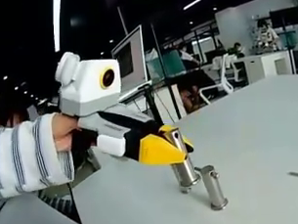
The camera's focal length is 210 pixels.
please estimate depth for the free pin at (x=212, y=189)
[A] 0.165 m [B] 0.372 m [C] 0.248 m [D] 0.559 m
C
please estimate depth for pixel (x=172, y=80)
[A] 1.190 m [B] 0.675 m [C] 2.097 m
C
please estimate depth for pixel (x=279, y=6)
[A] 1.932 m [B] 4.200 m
B
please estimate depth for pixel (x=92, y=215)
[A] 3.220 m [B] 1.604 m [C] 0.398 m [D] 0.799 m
C
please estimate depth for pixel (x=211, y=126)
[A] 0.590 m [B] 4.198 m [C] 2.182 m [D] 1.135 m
A
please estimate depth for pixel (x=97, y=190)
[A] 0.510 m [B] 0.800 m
A
